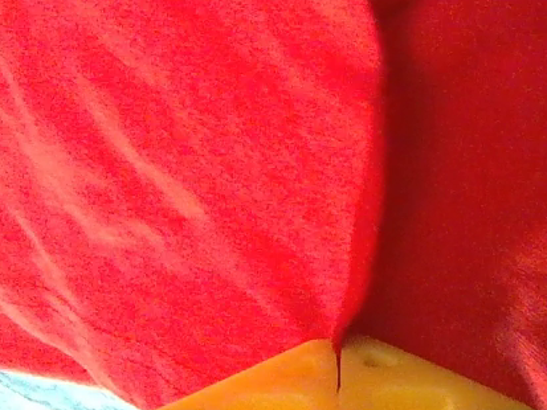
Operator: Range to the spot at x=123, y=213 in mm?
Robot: 112
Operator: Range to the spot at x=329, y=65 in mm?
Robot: 73
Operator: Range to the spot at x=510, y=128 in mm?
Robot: 66
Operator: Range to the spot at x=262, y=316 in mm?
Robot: 106
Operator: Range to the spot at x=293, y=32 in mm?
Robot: 74
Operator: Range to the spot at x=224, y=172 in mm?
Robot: 93
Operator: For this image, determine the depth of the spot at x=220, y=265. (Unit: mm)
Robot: 105
